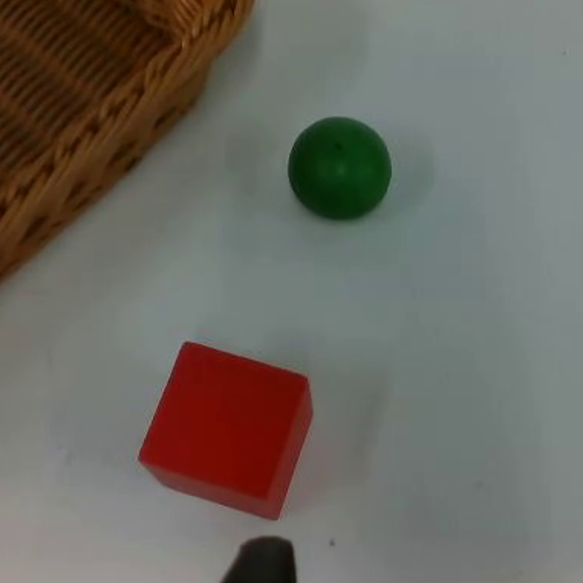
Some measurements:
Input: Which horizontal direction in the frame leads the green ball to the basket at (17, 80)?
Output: left
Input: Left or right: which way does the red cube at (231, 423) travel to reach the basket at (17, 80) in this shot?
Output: left
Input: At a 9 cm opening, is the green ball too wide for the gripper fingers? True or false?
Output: false
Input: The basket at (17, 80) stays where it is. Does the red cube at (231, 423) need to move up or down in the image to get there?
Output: up
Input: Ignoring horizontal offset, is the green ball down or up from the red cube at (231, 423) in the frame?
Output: up
